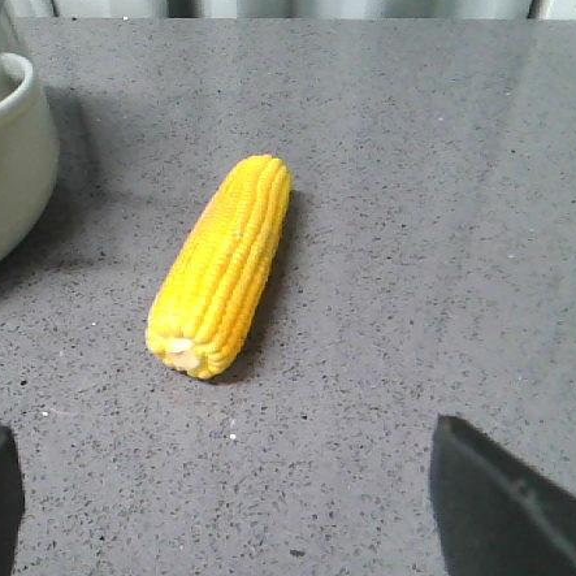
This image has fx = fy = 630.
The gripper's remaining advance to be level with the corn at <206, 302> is 19 cm.
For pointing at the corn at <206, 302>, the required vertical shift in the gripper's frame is down.
